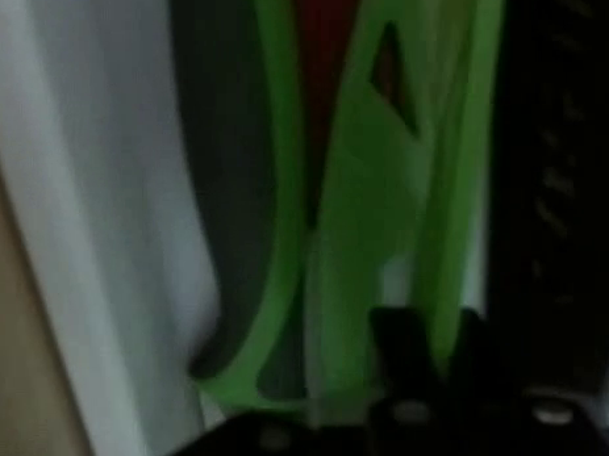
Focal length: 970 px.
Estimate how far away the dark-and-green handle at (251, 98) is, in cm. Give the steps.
Physical size: about 2.1 cm
Opposite edges: (178, 103), (301, 95)
Size in pixels = sqrt((301 - 178)^2 + (103 - 95)^2) = 123 px
Depth = focal length * physical size / size in pixels = 970 * 2.1 / 123 = 16.6 cm
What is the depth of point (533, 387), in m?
0.184
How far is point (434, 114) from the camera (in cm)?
15.2
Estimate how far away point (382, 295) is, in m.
0.170
